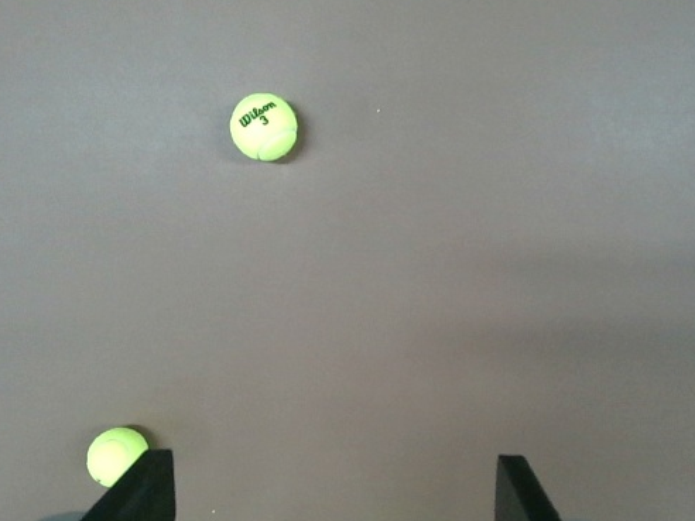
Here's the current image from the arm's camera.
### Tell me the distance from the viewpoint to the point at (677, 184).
The depth of the point at (677, 184) is 60.7 cm.

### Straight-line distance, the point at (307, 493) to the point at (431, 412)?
Measured point to point, the point at (307, 493) and the point at (431, 412) are 18.8 cm apart.

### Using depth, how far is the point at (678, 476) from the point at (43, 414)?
In the real scene, the point at (678, 476) and the point at (43, 414) are separated by 79.5 cm, point to point.

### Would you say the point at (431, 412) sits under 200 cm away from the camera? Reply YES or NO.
YES

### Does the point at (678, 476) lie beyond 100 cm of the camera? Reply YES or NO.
NO

